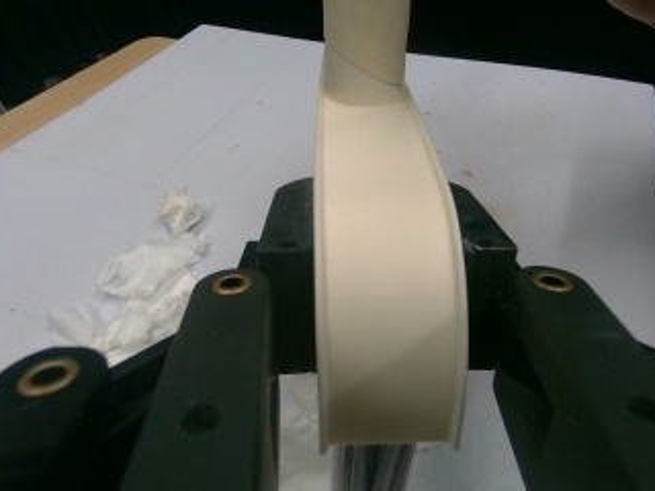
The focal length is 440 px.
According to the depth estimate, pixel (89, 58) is 147.9 centimetres from the camera.
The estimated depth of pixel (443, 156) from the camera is 34.1 centimetres.
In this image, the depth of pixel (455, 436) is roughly 7.6 centimetres.
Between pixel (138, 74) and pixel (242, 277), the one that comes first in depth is pixel (242, 277).
